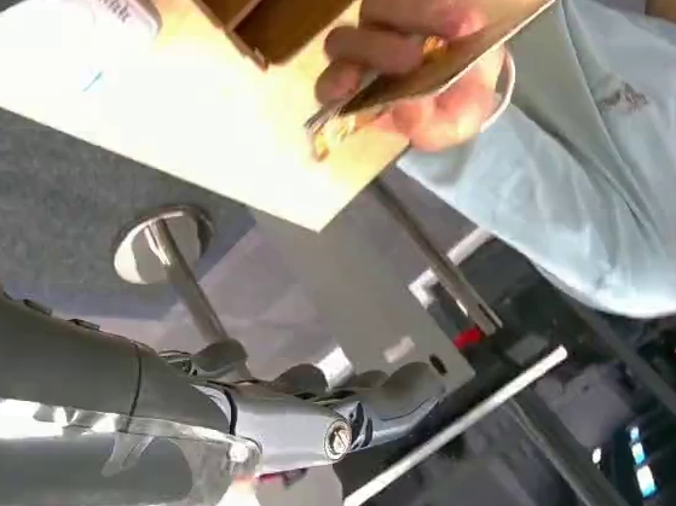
Operator: Give an estimate of the distance between the surface at (346, 326) and the grey card sensor at (108, 10). A rough figure will do.
Robot: 3 feet.
Operator: what is distance of the surface at (340, 227) to the camera
A rough figure will do.
Robot: 4 feet.
Operator: Say how far the surface at (328, 356) is from the surface at (41, 198). A rough figure will do.
Robot: 8 feet.
Operator: Tell me the distance from the camera to the grey card sensor at (108, 10). A rough figure will do.
Robot: 1 foot.
Operator: Relative to the camera, is the surface at (41, 198) farther off than the surface at (328, 356)? Yes or no?
Robot: No.
Operator: Going by depth from the camera, is the surface at (200, 122) the nearer one relative to the surface at (78, 75)? Yes or no?
Robot: No.
